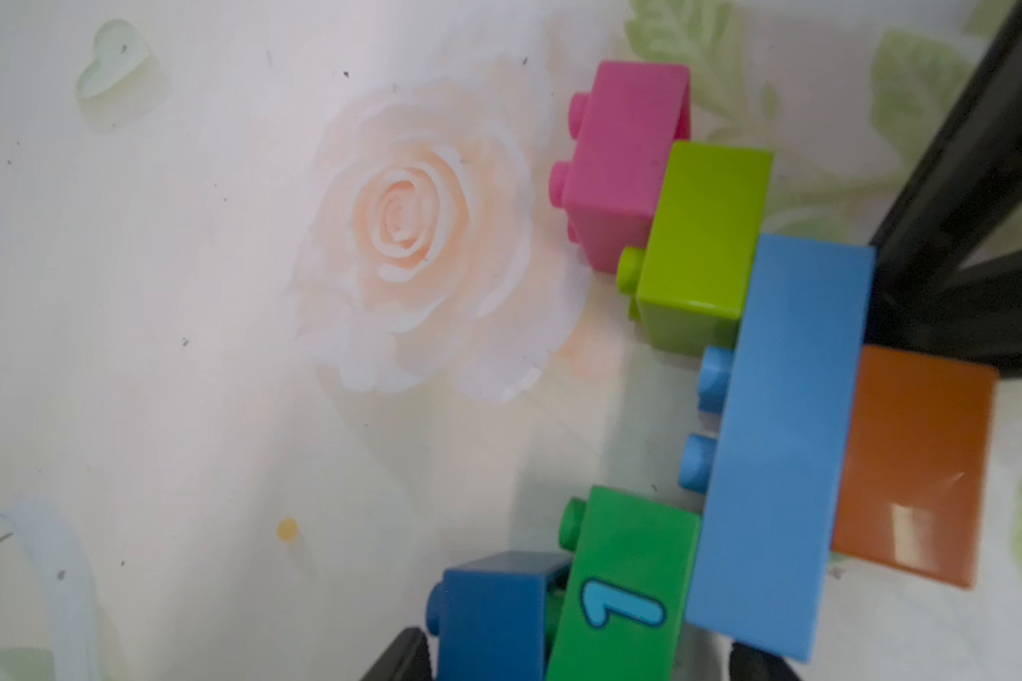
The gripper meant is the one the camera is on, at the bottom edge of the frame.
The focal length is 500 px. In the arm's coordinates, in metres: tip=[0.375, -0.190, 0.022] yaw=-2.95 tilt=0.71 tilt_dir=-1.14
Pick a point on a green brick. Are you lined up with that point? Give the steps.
Green brick: at (630, 540)
Going straight down, the gripper lands at: (585, 657)
Error right in the picture ≈ 0.011 m
Error up in the picture ≈ 0.021 m
Picture right, in the arm's axes = (cos(yaw), sin(yaw)) = (cos(-2.95), sin(-2.95)) = (-0.982, -0.190)
Picture up, in the arm's axes = (-sin(yaw), cos(yaw)) = (0.190, -0.982)
Move = error right · picture right + error up · picture up = 0.011 · (-0.982, -0.190) + 0.021 · (0.190, -0.982) = (-0.007, -0.023) m
New position = tip + move = (0.375, -0.190) + (-0.007, -0.023) = (0.368, -0.213) m
Distance to move = √((-0.007)² + (-0.023)²) = 0.024 m
Lined up (within 0.02 m)? 0.024 ≥ 0.02, so no
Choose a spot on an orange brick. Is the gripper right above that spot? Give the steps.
Orange brick: at (920, 423)
Going straight down, the gripper lands at: (585, 657)
Error right in the picture ≈ 0.058 m
Error up in the picture ≈ 0.039 m
Picture right, in the arm's axes = (cos(yaw), sin(yaw)) = (cos(-2.95), sin(-2.95)) = (-0.982, -0.190)
Picture up, in the arm's axes = (-sin(yaw), cos(yaw)) = (0.190, -0.982)
Move = error right · picture right + error up · picture up = 0.058 · (-0.982, -0.190) + 0.039 · (0.190, -0.982) = (-0.050, -0.049) m
New position = tip + move = (0.375, -0.190) + (-0.050, -0.049) = (0.325, -0.239) m
Distance to move = √((-0.050)² + (-0.049)²) = 0.070 m
Lined up (within 0.02 m)? 0.070 ≥ 0.02, so no
